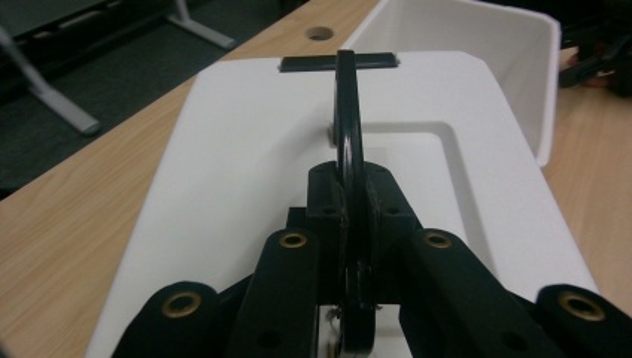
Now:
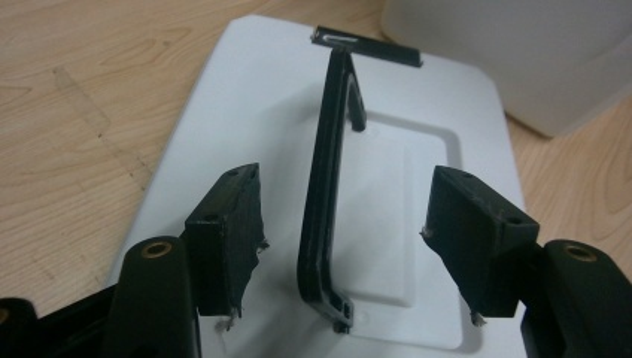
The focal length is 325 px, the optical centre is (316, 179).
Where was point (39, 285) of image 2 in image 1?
out of view
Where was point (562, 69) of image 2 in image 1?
hidden
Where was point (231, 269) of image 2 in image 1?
on the gripper
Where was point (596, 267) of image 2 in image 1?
on the gripper
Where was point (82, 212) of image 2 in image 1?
out of view
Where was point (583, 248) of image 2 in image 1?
on the gripper
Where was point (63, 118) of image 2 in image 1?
hidden
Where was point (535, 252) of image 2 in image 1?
on the gripper
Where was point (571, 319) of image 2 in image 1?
on the gripper
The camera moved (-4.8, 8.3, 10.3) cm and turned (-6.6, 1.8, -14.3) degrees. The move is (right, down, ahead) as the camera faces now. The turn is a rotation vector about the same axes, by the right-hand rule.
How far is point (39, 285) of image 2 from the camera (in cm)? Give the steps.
In image 1: out of view, so can't triangulate
Estimated depth ≈ 13.2 cm
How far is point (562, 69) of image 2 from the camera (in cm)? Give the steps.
In image 1: hidden, so can't triangulate
Estimated depth ≈ 18.4 cm
